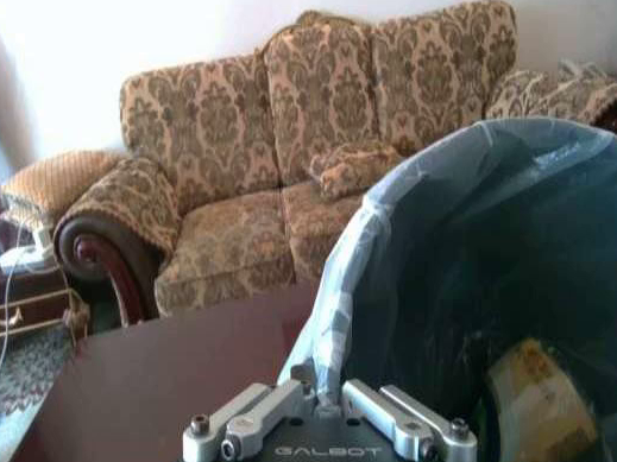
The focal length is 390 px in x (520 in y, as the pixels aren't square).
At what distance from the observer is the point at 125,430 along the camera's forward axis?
2.446ft

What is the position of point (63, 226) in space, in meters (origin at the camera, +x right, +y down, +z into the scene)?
(-0.891, -0.013, 1.367)

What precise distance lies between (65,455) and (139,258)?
780 millimetres

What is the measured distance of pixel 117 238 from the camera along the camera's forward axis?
4.576ft

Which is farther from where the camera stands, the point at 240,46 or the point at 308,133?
the point at 240,46

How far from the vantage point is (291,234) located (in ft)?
4.904

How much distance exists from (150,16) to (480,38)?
1720 millimetres

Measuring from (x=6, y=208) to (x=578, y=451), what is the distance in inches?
90.99

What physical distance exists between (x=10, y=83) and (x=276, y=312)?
197.7cm

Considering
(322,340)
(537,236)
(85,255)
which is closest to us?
(322,340)

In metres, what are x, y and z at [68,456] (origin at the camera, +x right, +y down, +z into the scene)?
(-0.462, 0.326, 0.713)

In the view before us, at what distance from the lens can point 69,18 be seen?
1986 millimetres

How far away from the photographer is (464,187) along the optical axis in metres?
0.235

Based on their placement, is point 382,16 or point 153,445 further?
point 382,16

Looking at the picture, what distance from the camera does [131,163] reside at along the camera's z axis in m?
1.823

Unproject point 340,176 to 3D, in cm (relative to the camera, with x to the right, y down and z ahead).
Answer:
(13.2, -17.1, 161.6)

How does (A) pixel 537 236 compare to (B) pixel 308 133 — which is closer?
(A) pixel 537 236

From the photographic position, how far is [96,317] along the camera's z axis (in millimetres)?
1510

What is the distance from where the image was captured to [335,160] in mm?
1677

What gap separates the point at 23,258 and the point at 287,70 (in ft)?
4.331

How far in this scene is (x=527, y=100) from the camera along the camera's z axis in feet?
5.914

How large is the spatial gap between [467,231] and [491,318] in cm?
6.7

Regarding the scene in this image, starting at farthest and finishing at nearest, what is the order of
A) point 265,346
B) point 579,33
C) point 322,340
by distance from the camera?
1. point 579,33
2. point 265,346
3. point 322,340
